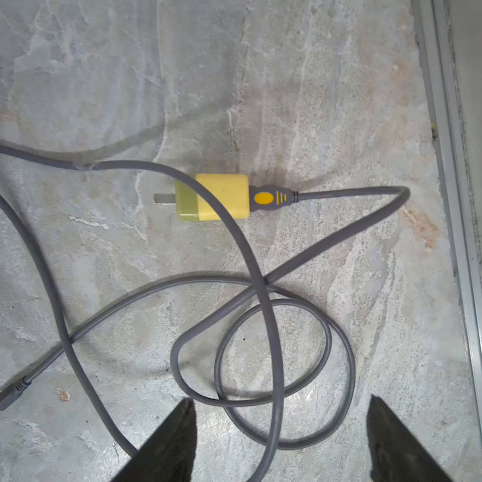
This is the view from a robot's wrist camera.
Q: Forward distance along the gripper's axis, fingertips to the yellow charger seen at (231, 191) (cm)? Format: JSON
A: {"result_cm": 11.0}
Q: On which side, left or right, of the fingers is the yellow charger seen at (231, 191)? Format: JSON
A: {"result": "left"}
Q: If I want the jaws centered on the yellow charger seen at (231, 191) vertically in the wrist view, how far up or down do I go (cm)? Format: JSON Count down as positive.
A: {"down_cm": -4.4}
